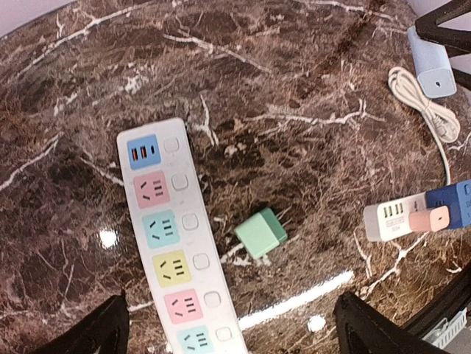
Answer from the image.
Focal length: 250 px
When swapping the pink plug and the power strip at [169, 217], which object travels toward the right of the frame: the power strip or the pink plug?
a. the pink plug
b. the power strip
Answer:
b. the power strip
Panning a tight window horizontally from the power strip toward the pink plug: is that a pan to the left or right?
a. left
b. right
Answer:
b. right
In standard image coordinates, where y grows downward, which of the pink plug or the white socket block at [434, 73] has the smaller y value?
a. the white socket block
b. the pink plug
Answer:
a. the white socket block
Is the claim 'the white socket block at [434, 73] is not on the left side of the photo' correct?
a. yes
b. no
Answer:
a. yes
